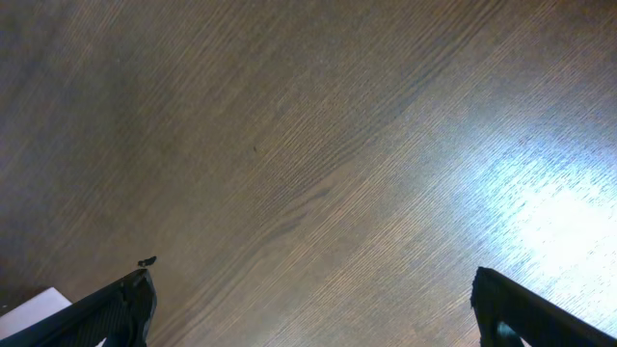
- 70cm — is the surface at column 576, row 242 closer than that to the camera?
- Yes.
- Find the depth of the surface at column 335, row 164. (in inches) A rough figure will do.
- The camera is 13in from the surface at column 335, row 164.
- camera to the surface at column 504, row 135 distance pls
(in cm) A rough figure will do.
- About 30cm from the camera.
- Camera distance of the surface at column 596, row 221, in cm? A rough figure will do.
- Close to 31cm.
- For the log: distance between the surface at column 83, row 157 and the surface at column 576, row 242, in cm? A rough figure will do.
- Somewhere around 52cm.
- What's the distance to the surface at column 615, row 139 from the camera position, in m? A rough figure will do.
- 0.29m from the camera.
